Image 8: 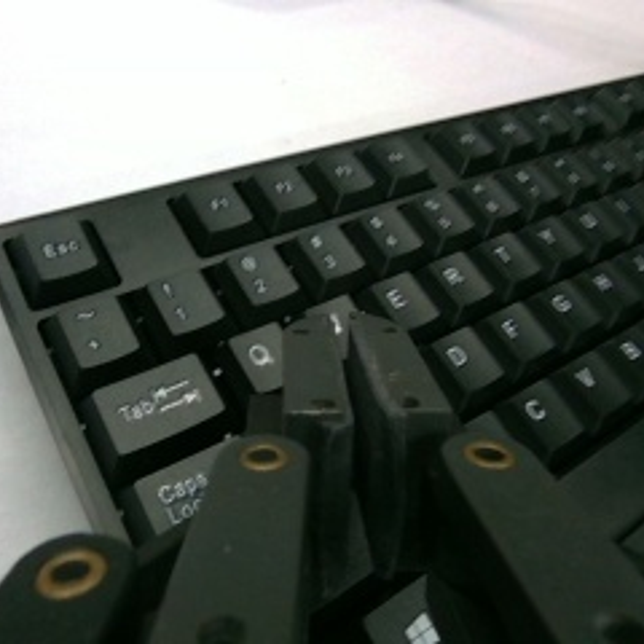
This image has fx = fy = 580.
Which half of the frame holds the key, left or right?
left

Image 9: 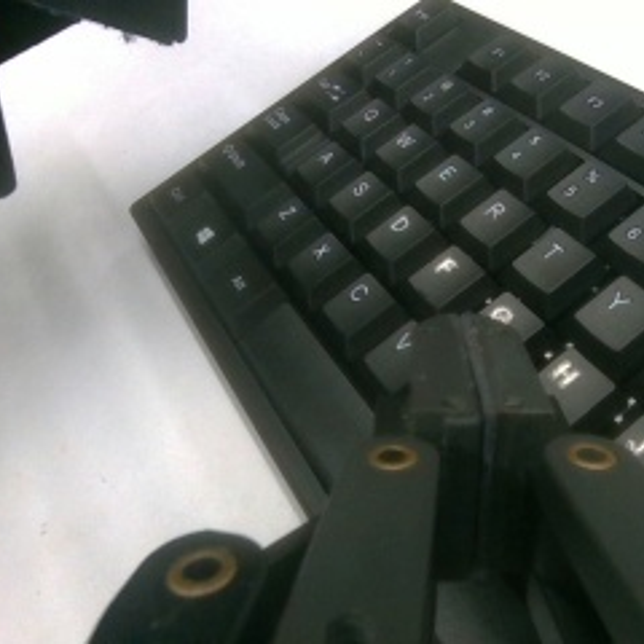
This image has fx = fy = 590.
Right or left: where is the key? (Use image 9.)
right

